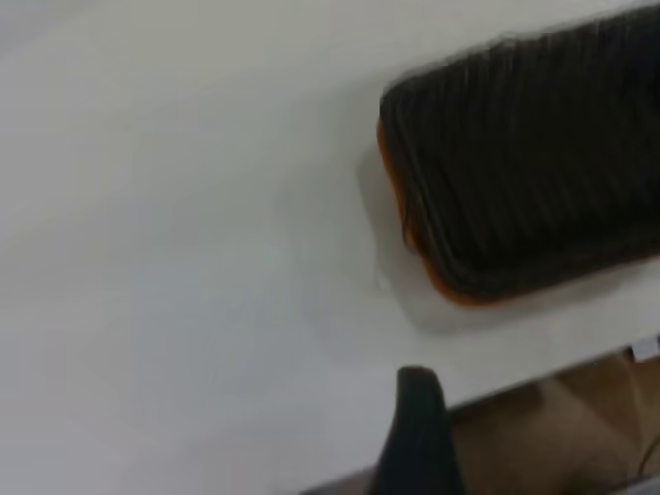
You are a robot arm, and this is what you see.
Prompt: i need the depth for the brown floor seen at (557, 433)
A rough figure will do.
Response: 139 centimetres.

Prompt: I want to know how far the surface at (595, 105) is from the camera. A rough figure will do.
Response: 60 centimetres.

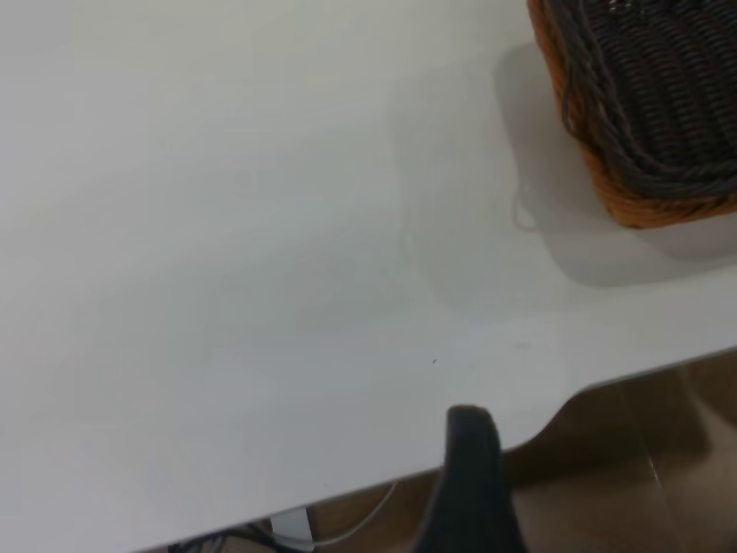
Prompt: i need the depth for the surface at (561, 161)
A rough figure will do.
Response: 52 centimetres.

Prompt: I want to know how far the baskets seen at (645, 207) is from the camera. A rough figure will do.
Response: 40 centimetres.

